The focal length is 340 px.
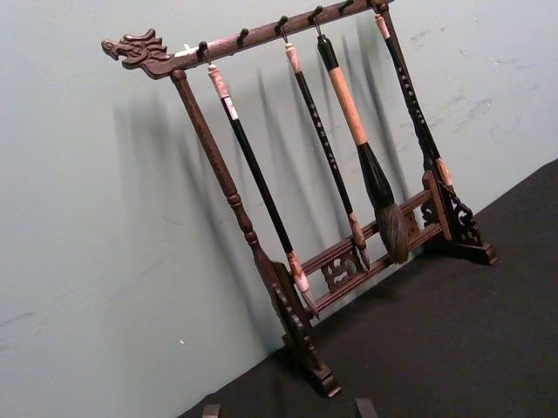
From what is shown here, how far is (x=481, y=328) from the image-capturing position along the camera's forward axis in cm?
32.8

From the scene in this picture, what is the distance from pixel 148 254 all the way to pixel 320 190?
0.690 feet

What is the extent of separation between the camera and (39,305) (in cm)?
33.8

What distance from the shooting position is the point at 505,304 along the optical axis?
13.51 inches

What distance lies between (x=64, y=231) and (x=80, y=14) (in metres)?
0.203

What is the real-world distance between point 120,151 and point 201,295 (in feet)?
0.584

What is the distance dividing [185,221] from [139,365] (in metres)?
0.169

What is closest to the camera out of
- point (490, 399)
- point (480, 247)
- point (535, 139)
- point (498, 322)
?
point (490, 399)

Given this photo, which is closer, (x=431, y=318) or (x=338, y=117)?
(x=431, y=318)

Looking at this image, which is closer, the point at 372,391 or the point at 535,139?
the point at 372,391

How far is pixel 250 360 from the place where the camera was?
0.415 m

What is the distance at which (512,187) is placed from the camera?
555mm

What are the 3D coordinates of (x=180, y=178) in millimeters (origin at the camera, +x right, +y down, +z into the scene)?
(-105, -26, 362)

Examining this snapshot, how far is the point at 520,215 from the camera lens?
449 mm

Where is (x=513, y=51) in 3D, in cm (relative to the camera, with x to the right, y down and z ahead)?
(36.8, -24.1, 53.8)

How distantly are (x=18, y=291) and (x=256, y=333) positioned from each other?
0.251 metres

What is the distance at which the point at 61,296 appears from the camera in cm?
34.3

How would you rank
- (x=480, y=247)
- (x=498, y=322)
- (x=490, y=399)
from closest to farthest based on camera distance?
(x=490, y=399) < (x=498, y=322) < (x=480, y=247)

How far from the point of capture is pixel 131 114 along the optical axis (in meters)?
0.336

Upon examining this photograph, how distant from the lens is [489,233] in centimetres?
44.0

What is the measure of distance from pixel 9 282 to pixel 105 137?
0.166m

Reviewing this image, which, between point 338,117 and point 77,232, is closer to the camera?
point 77,232

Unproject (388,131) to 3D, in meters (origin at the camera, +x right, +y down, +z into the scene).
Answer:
(0.147, -0.098, 0.467)
